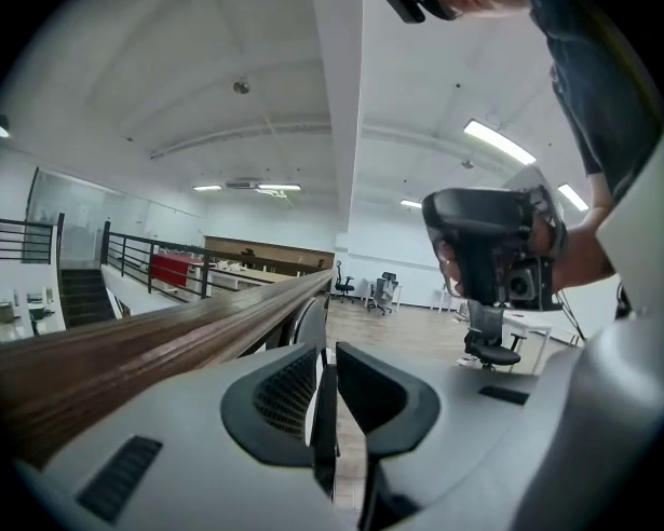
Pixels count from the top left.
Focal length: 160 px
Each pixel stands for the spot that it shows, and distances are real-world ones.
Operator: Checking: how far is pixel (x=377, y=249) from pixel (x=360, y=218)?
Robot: approx 118.8cm
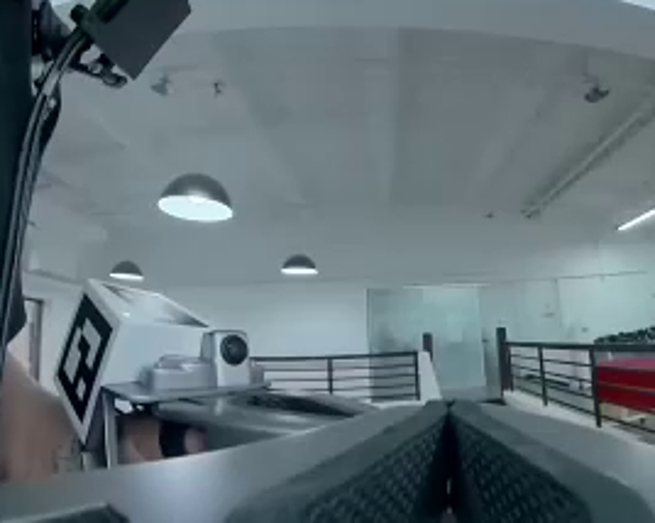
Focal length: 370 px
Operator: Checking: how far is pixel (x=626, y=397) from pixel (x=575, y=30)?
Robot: approx 337.2cm
